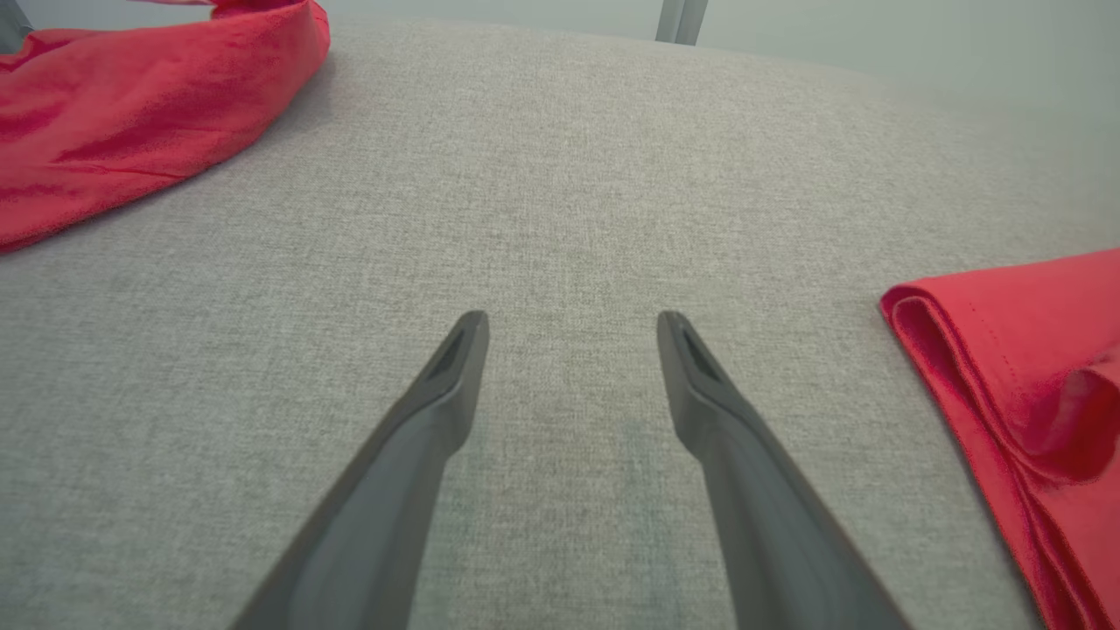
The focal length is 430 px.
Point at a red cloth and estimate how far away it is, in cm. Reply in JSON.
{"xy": [134, 106], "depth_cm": 15.3}
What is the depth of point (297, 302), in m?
0.14
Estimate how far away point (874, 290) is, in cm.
17.0
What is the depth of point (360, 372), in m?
0.13
